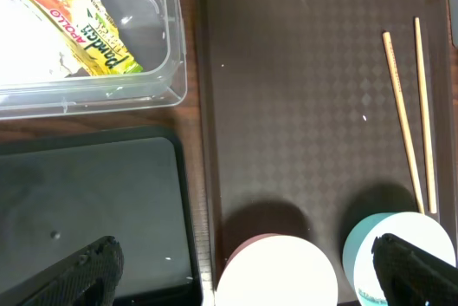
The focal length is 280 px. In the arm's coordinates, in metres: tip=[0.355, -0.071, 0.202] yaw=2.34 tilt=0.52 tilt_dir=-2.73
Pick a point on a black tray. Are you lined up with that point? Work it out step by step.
Black tray: pixel (86, 187)
Going straight down, the gripper lands at: (206, 187)
Gap right in the picture ≈ -0.119 m
Gap up in the picture ≈ 0.001 m
Picture right, in the arm's axes = (cos(yaw), sin(yaw)) = (cos(2.34), sin(2.34)) = (-0.696, 0.718)
Picture up, in the arm's axes = (-sin(yaw), cos(yaw)) = (-0.718, -0.696)
Move = gap right × picture right + gap up × picture up = -0.119 × (-0.696, 0.718) + 0.001 × (-0.718, -0.696) = (0.082, -0.086) m
Goal = tip + move = (0.355, -0.071) + (0.082, -0.086) = (0.437, -0.157) m
Length of the move = √(0.082² + (-0.086)²) = 0.119 m
Lined up (within 0.02 m)? 0.119 ≥ 0.02, so no
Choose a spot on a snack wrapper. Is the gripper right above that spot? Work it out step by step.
Snack wrapper: pixel (74, 11)
Going straight down, the gripper lands at: (206, 187)
Gap right in the picture ≈ -0.119 m
Gap up in the picture ≈ 0.156 m
Picture right, in the arm's axes = (cos(yaw), sin(yaw)) = (cos(2.34), sin(2.34)) = (-0.696, 0.718)
Picture up, in the arm's axes = (-sin(yaw), cos(yaw)) = (-0.718, -0.696)
Move = gap right × picture right + gap up × picture up = -0.119 × (-0.696, 0.718) + 0.156 × (-0.718, -0.696) = (-0.029, -0.194) m
Goal = tip + move = (0.355, -0.071) + (-0.029, -0.194) = (0.326, -0.265) m
Length of the move = √((-0.029)² + (-0.194)²) = 0.196 m
Lined up (within 0.02 m)? 0.196 ≥ 0.02, so no
